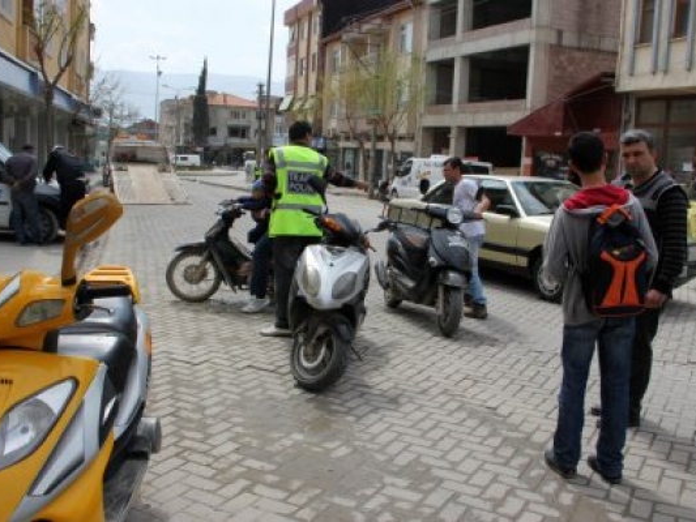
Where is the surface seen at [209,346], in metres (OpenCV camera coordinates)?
(-1.15, 0.71, 6.86)

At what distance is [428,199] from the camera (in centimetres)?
1123

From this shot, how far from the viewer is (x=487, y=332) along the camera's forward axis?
319 inches

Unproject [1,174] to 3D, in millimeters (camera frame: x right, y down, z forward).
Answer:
(-5426, -1362, 12879)

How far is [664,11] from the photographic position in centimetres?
2453

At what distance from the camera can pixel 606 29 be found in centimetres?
3545

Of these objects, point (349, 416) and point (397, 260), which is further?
point (397, 260)

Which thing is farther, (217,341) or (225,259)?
(225,259)

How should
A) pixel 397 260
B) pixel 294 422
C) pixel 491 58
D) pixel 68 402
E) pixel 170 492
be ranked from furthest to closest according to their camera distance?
1. pixel 491 58
2. pixel 397 260
3. pixel 294 422
4. pixel 170 492
5. pixel 68 402

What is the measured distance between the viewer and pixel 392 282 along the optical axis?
28.2 ft

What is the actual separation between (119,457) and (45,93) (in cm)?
2224

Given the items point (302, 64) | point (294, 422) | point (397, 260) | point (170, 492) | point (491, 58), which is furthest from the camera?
point (302, 64)

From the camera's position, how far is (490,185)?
37.9 feet

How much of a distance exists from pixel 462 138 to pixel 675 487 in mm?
36894

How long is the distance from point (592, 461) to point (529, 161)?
28381mm

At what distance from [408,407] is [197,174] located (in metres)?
54.9

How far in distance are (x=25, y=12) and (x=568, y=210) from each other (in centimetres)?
2223

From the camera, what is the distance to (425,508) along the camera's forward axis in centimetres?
397

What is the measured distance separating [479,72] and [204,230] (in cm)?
2839

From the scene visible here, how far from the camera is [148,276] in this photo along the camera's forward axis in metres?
10.4

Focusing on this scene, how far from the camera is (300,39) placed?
67.6 meters

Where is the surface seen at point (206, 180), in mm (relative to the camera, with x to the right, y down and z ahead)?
(-8082, -4602, 47327)

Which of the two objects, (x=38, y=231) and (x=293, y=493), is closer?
(x=293, y=493)
